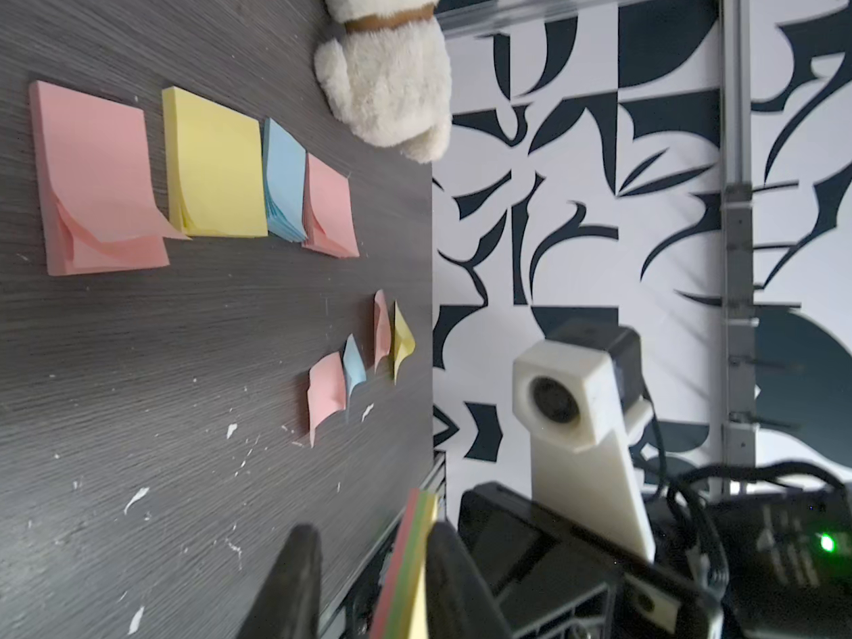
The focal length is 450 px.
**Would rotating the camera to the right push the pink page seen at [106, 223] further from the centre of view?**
yes

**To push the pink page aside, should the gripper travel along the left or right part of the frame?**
left

